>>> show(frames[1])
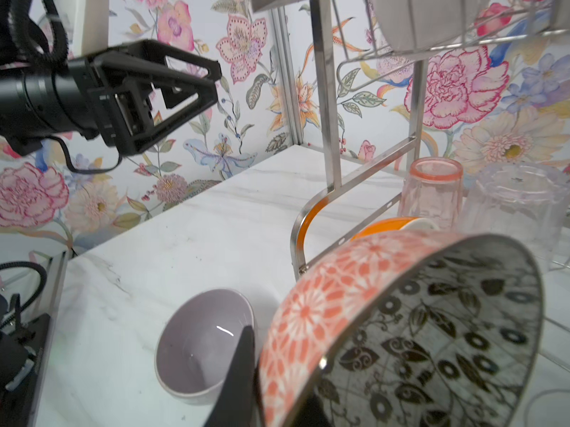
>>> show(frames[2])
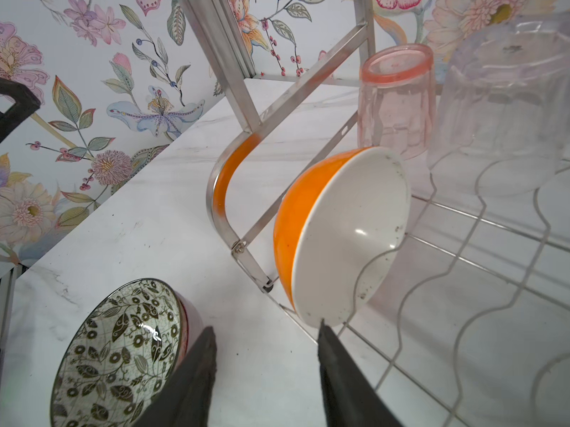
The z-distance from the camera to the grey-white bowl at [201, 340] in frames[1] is 0.31 metres.
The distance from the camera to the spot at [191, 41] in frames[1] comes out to 0.57 metres.
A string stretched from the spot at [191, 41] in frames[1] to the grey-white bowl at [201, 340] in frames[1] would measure 0.63 metres.
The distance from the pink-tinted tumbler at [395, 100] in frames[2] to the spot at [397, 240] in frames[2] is 0.11 metres.
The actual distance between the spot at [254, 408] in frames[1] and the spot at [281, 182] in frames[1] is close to 0.58 metres.
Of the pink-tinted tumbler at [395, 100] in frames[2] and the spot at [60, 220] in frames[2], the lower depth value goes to the pink-tinted tumbler at [395, 100] in frames[2].
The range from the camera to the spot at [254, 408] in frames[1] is 0.06 metres.
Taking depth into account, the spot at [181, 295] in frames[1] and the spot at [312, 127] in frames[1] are 0.61 metres apart.
